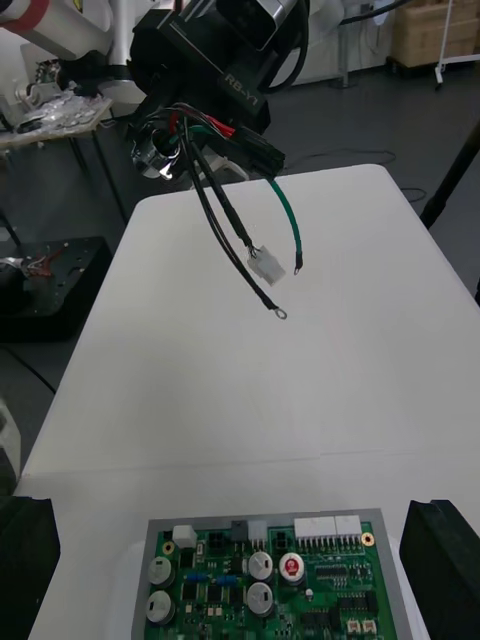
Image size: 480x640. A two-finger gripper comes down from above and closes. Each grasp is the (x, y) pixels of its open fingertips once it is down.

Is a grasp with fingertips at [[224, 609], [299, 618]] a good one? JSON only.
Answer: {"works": true}

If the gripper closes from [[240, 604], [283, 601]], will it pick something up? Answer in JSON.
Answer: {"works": true}

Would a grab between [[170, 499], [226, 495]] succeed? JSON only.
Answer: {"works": false, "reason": "misses"}

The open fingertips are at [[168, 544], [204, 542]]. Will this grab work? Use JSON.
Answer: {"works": true}

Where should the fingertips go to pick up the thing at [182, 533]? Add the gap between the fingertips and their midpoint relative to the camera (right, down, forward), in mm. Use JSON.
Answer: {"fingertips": [[167, 538], [206, 533]], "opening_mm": 33, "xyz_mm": [-38, 173, 313]}

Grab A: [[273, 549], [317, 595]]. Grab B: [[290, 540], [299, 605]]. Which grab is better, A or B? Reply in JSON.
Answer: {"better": "B", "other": "blocked"}

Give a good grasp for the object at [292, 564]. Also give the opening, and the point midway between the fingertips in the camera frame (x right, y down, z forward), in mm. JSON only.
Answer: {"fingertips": [[290, 536], [298, 611]], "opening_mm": 47, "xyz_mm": [44, 183, 284]}

